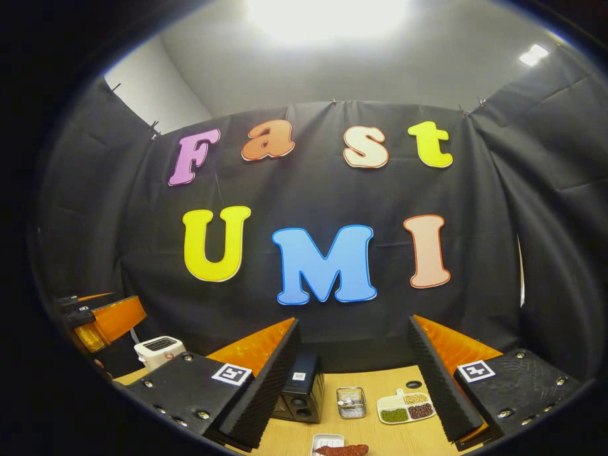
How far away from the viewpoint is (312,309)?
2.089ft

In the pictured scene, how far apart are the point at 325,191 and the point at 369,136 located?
13.19 inches

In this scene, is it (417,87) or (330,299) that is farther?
(417,87)

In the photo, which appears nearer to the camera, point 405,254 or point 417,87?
point 405,254

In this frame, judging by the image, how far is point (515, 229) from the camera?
1.625 ft

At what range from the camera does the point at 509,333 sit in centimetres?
41.6

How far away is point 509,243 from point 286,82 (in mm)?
1959

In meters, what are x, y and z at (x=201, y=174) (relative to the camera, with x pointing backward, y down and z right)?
(-0.822, -0.258, -0.460)

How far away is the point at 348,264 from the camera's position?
2.130 ft

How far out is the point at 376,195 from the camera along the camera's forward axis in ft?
2.261

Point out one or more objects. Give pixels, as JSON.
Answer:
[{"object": "small white tray", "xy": [320, 441]}]

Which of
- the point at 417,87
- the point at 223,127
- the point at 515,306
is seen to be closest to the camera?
the point at 515,306

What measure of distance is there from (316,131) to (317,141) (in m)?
0.065

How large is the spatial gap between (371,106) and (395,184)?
0.497 m

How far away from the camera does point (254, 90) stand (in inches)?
57.37

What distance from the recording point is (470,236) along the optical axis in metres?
0.590

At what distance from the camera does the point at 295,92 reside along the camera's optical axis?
147.7 cm

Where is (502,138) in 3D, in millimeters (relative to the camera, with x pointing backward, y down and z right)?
(-507, -453, 800)
